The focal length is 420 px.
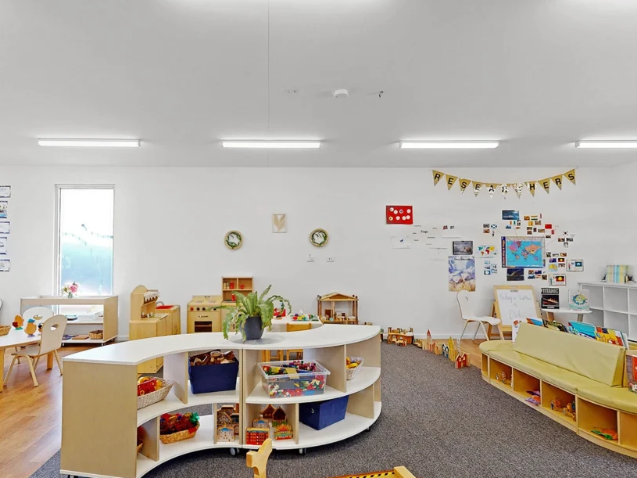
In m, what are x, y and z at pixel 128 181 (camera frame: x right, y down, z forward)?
(-3.21, -0.98, 7.08)

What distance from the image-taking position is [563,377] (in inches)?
145

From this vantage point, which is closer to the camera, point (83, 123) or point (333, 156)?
point (83, 123)

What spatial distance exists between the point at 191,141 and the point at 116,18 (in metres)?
2.90

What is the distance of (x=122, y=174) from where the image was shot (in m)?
7.08

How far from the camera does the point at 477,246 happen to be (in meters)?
7.41

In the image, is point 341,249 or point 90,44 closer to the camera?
point 90,44

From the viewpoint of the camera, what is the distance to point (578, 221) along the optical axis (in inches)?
295

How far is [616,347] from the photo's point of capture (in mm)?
3525

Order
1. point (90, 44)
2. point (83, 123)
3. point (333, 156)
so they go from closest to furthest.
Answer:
point (90, 44), point (83, 123), point (333, 156)

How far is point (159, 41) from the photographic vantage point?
3.01 m

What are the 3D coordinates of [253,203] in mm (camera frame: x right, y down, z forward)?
(-1109, -599, 7202)

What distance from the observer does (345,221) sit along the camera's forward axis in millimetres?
7302

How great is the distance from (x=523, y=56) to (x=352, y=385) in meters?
2.86

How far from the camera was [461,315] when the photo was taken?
7.09m

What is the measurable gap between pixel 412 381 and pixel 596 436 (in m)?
1.89

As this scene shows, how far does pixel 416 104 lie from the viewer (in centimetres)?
428

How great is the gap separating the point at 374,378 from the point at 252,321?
117 centimetres

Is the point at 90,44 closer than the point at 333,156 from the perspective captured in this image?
Yes

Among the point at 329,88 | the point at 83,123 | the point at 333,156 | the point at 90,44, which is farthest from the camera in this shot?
the point at 333,156

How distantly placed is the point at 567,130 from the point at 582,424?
3423 mm

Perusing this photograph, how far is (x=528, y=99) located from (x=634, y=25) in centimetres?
130

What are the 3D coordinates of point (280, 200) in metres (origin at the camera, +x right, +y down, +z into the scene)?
(-0.66, -0.65, 7.23)
